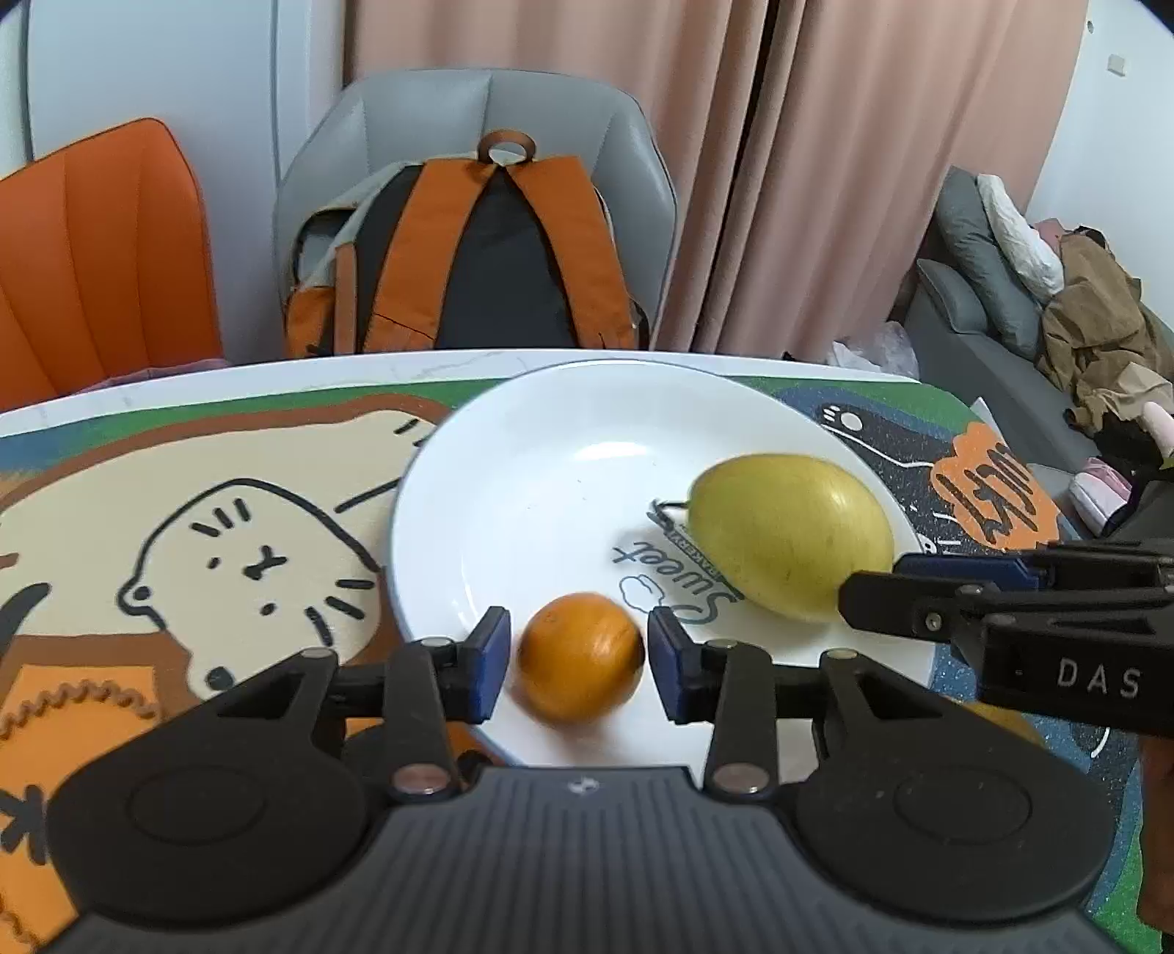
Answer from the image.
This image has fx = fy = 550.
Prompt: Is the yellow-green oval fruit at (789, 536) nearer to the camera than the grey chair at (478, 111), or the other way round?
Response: yellow-green oval fruit

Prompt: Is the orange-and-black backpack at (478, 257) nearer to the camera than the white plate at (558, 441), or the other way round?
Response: white plate

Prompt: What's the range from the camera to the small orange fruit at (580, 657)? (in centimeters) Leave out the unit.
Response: 13.8

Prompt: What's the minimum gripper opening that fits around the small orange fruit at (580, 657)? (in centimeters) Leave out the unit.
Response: 3.5

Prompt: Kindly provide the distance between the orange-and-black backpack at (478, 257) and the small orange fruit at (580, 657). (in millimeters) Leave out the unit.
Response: 469

